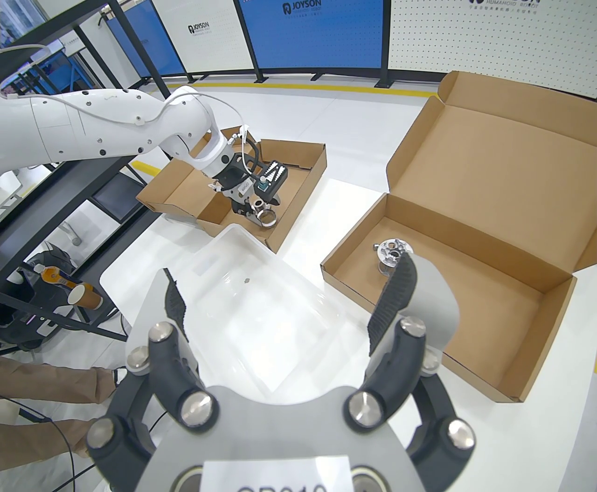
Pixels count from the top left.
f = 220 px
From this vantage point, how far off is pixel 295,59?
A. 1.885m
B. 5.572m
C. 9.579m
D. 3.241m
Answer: A
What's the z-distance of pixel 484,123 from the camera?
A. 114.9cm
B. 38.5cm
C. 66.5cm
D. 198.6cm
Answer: B
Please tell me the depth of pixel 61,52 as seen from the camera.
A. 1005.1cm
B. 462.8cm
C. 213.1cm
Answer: C
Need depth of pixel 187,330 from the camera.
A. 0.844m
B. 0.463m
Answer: B
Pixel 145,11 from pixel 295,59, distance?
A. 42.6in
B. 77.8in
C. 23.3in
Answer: B
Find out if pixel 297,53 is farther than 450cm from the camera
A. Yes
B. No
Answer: B
